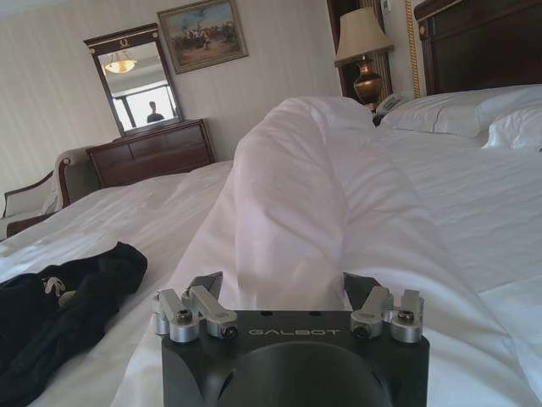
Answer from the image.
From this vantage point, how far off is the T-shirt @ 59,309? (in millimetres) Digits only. 490
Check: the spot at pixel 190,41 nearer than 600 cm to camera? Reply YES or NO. YES.
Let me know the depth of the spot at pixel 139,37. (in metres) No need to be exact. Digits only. 3.27
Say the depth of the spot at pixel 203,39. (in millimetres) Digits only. 3368
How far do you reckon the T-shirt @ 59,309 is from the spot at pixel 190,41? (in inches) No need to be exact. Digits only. 135
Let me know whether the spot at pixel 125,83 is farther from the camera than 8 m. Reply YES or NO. NO.
